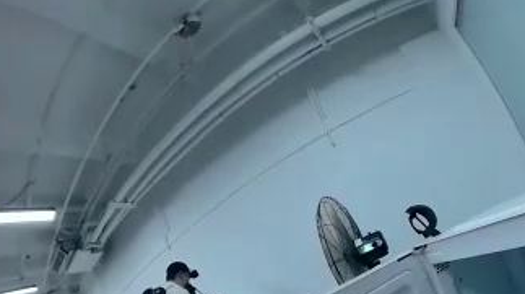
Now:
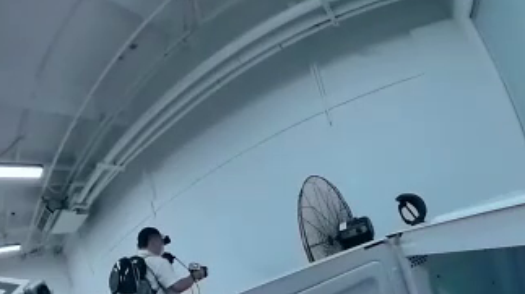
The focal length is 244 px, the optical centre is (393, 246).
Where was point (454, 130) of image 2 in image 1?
[453, 138]
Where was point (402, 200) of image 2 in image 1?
[412, 212]
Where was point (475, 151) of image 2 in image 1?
[476, 156]
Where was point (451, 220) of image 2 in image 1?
[465, 231]
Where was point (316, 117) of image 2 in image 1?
[318, 140]
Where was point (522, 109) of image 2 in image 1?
[516, 110]
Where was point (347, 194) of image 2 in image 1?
[353, 211]
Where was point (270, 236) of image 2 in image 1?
[286, 259]
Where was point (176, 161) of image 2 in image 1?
[186, 194]
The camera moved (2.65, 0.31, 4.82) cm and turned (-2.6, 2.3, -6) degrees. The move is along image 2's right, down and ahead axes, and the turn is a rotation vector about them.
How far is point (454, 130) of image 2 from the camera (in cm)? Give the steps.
In image 1: (453, 138)
Lens distortion: too large to triangulate
Depth by eye: about 170.4 cm
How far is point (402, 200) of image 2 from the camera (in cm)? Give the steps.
In image 1: (412, 212)
Lens distortion: small
Corrected for the turn = (412, 212) rotated by (2.6, -2.3, 6) degrees = (406, 202)
Shift in x = 406 - 402 = 4 px, too small to triangulate
Depth by eye: about 124.6 cm
